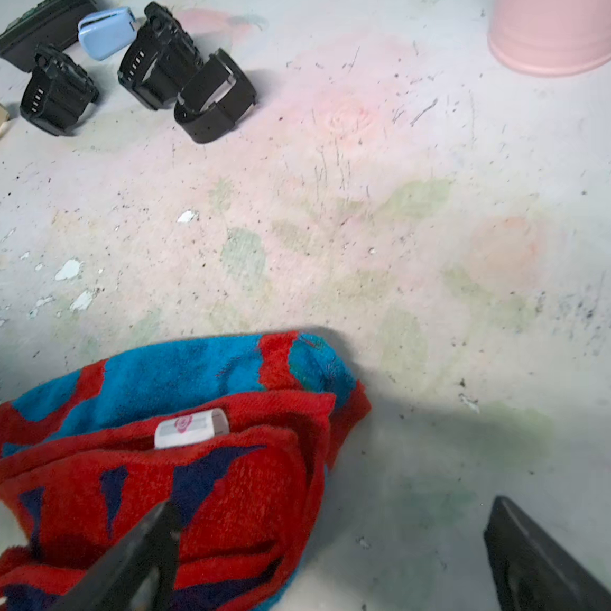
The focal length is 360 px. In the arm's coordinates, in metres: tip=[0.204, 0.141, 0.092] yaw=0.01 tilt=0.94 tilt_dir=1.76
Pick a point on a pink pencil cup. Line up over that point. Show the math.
Pink pencil cup: pixel (562, 27)
Going straight down, the gripper lands at: (364, 508)
Error right in the image ~ 0.136 m
Error up in the image ~ 0.249 m
Image right, in the arm's axes = (cos(yaw), sin(yaw)) = (cos(0.01), sin(0.01)) = (1.000, 0.010)
Image up, in the arm's axes = (-sin(yaw), cos(yaw)) = (-0.010, 1.000)
Move = error right * image right + error up * image up = 0.136 * (1.000, 0.010) + 0.249 * (-0.010, 1.000) = (0.134, 0.250) m
Target = tip + move = (0.204, 0.141) + (0.134, 0.250) = (0.338, 0.391) m
Distance to move = sqrt(0.134**2 + 0.250**2) = 0.284 m
Lined up to begin with (within 0.02 m)? 0.284 >= 0.02, so no
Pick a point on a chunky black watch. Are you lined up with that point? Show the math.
Chunky black watch: pixel (160, 63)
Going straight down, the gripper lands at: (364, 508)
Error right in the image ~ -0.155 m
Error up in the image ~ 0.311 m
Image right, in the arm's axes = (cos(yaw), sin(yaw)) = (cos(0.01), sin(0.01)) = (1.000, 0.010)
Image up, in the arm's axes = (-sin(yaw), cos(yaw)) = (-0.010, 1.000)
Move = error right * image right + error up * image up = -0.155 * (1.000, 0.010) + 0.311 * (-0.010, 1.000) = (-0.158, 0.309) m
Target = tip + move = (0.204, 0.141) + (-0.158, 0.309) = (0.046, 0.450) m
Distance to move = sqrt((-0.158)**2 + 0.309**2) = 0.347 m
Lined up (within 0.02 m)? 0.347 >= 0.02, so no
